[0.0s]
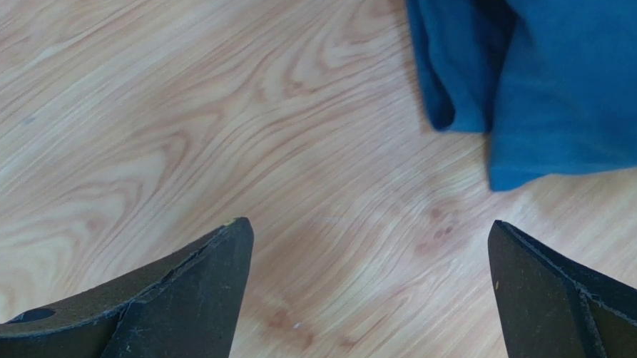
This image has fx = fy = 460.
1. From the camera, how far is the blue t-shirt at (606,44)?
Looks like 162 mm.
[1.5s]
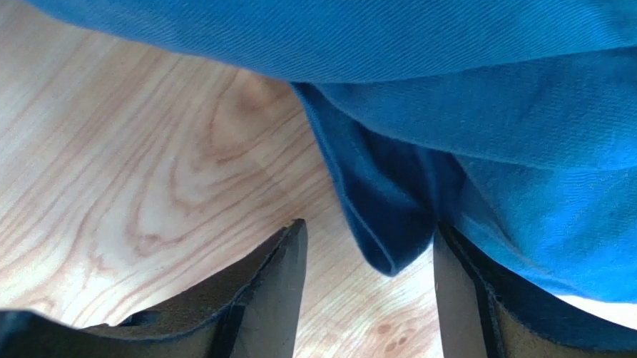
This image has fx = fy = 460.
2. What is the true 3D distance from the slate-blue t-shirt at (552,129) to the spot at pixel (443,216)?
About 68 mm, straight-line.
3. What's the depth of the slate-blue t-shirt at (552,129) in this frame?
Maybe 75 mm.
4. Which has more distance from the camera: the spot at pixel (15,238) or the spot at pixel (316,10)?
The spot at pixel (15,238) is further away.
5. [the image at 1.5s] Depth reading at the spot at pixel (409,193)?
139 mm, roughly.
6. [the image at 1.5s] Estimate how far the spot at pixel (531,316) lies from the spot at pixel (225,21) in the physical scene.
I get 71 mm.
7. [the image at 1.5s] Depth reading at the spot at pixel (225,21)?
80 mm or so.
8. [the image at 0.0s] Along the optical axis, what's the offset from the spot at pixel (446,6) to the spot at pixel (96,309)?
Something like -128 mm.
